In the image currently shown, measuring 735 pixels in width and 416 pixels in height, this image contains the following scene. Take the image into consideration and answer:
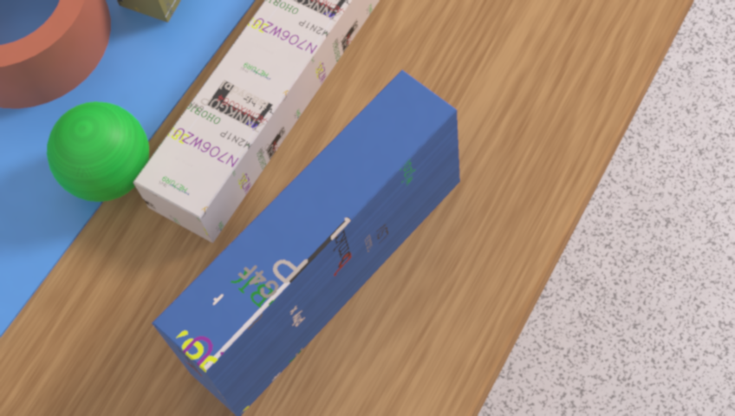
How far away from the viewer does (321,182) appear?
23.83 inches

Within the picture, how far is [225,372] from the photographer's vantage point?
0.591 m

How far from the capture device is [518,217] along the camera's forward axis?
26.85 inches

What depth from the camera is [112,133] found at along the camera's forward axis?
2.181 ft

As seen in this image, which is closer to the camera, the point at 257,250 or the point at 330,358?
the point at 257,250

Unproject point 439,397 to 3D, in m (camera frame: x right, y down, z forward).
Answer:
(0.038, 0.100, 0.644)

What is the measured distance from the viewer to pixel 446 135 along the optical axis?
2.061ft

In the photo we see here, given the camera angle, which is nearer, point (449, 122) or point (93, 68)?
point (449, 122)

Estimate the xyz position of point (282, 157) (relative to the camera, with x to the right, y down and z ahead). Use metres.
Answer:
(-0.050, -0.030, 0.711)

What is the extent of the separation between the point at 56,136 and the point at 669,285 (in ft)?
2.639

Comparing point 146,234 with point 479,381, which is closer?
point 479,381

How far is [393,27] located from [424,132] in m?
0.148

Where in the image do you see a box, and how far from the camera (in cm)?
(315, 243), 59.2 cm

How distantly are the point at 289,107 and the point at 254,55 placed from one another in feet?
0.119

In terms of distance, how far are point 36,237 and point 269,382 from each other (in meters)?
0.166

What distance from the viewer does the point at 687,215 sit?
132.4 centimetres

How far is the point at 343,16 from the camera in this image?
709mm

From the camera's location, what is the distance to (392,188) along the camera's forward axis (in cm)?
61.4
